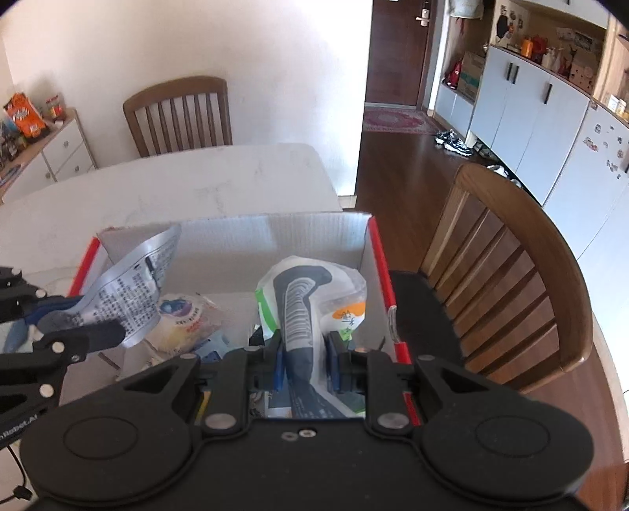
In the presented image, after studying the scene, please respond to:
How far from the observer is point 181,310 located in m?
0.252

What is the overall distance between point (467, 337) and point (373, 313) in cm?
48.2

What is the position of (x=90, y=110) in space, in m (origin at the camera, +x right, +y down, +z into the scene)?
(-0.951, -0.693, 0.868)

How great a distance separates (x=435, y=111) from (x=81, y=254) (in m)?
3.017

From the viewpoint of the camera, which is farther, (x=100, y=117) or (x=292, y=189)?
(x=100, y=117)

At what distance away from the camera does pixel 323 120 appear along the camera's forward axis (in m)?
1.138

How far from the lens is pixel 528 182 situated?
1.437 m

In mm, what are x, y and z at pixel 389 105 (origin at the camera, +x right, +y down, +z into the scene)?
(819, -1648, 2547)

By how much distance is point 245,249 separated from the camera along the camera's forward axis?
0.899 feet

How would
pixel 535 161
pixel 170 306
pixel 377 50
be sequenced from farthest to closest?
1. pixel 377 50
2. pixel 535 161
3. pixel 170 306

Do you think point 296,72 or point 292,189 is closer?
point 292,189

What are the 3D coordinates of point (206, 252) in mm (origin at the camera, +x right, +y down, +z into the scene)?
(-98, -16, 274)

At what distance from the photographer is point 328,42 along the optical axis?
34.00 inches

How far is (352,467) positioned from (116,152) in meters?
1.472

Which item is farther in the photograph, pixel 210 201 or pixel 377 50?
pixel 377 50

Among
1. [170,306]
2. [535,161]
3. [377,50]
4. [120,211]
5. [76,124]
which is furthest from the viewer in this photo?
[377,50]

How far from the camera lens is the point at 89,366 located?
20.6 centimetres

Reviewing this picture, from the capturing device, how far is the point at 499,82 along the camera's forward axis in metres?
1.415

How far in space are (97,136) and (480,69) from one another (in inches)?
100.09

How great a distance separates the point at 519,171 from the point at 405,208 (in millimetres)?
912

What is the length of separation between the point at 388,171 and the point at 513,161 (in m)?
0.920

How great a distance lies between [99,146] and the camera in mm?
1016

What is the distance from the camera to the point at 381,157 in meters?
1.911
